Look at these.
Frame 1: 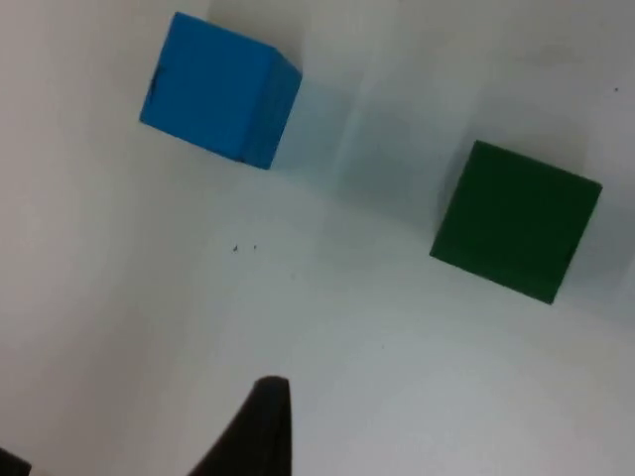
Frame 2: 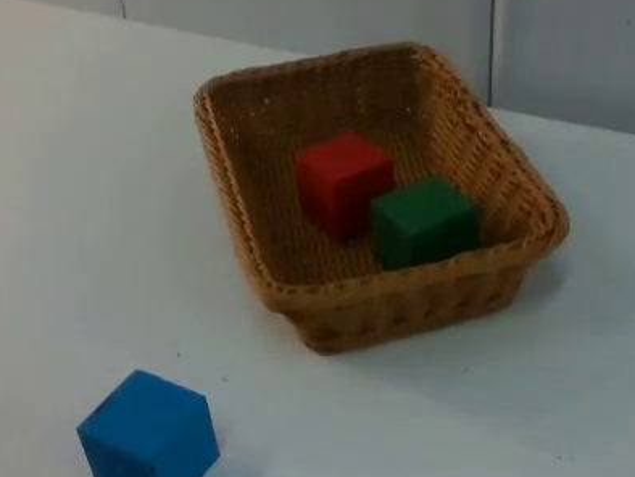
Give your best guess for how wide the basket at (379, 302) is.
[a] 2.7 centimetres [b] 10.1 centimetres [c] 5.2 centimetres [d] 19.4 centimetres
d
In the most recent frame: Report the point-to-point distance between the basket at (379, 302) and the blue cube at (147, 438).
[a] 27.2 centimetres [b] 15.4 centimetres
b
